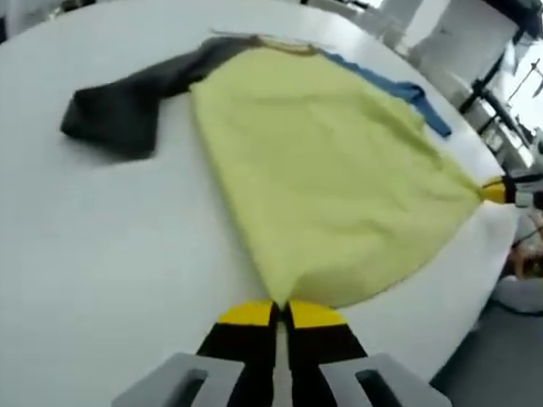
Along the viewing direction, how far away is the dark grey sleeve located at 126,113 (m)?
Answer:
0.169m
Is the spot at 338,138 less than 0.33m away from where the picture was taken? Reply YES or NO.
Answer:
YES
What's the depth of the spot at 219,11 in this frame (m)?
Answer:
0.448m
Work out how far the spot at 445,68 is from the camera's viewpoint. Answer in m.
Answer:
3.037m
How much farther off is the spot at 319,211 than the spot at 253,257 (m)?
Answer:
0.027m
